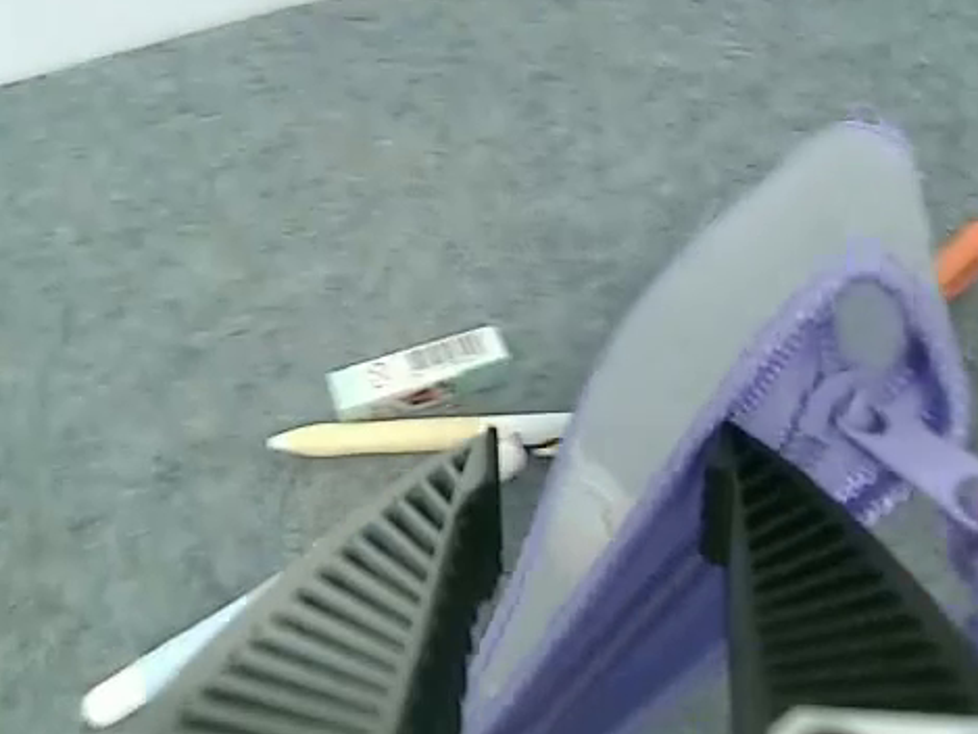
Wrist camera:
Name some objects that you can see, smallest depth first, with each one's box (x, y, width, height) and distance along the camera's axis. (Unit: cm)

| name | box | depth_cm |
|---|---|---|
| white pen | [81, 434, 447, 294] | 25.7 |
| small white box | [327, 325, 184, 96] | 31.6 |

